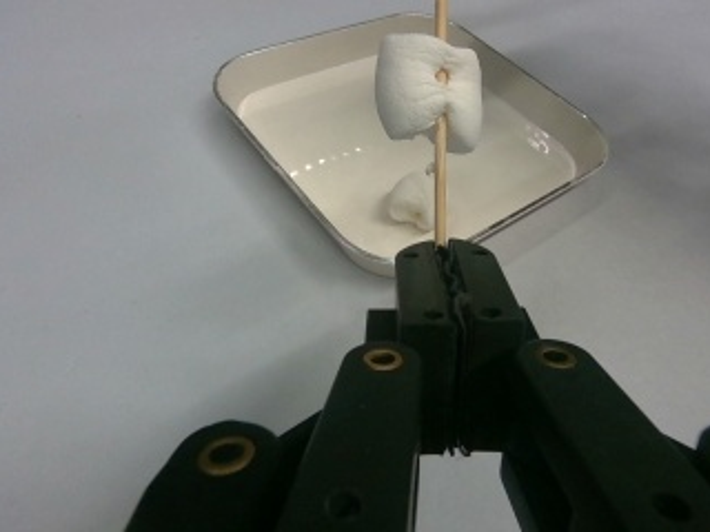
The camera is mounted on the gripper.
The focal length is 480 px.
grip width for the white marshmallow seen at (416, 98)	2.9 cm
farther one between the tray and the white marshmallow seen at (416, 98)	the tray
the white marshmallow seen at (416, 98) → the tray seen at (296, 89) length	14.6 cm
